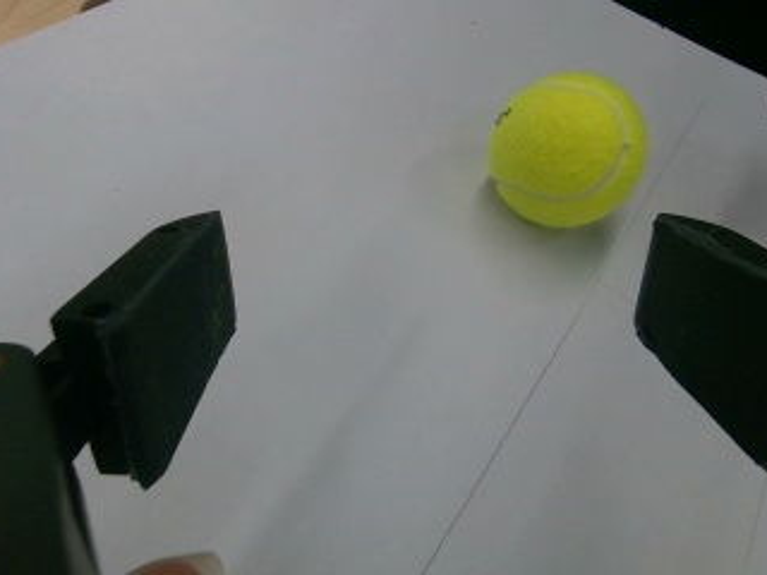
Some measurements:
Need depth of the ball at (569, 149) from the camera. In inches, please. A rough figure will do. 8 in
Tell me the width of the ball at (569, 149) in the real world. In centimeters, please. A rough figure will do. 6 cm
